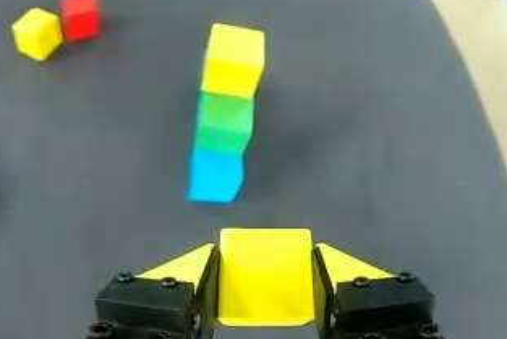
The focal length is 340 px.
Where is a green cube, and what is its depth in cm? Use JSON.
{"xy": [225, 115], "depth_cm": 19.6}
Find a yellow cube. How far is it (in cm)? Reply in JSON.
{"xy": [38, 30], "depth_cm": 22.4}
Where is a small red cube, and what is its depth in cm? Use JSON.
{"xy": [81, 15], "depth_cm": 25.2}
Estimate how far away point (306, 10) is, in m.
0.388
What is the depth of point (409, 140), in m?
0.316
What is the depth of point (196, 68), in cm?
28.9
